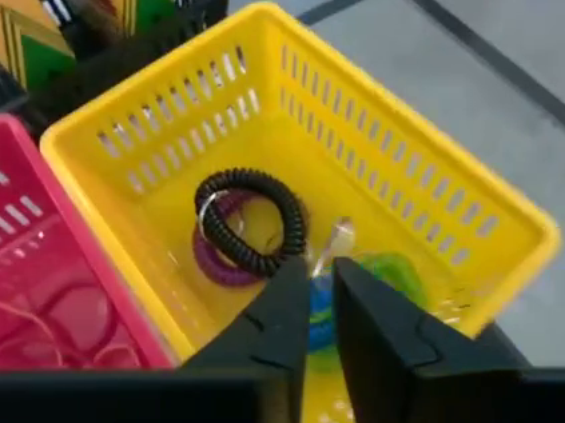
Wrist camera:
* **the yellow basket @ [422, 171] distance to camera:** 16.6 cm
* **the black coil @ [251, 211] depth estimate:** 20.7 cm
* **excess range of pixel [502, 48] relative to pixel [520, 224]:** 74.0 cm
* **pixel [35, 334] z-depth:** 19.3 cm
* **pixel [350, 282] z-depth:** 9.0 cm
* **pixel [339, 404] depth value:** 17.2 cm
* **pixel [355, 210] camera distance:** 20.5 cm
